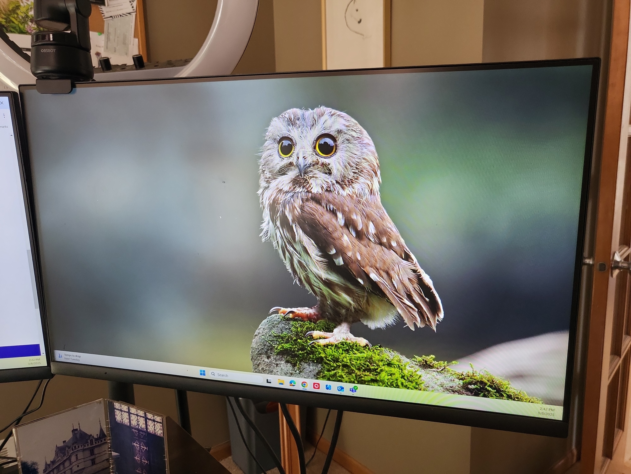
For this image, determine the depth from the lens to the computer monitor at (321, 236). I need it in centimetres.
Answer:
66.8
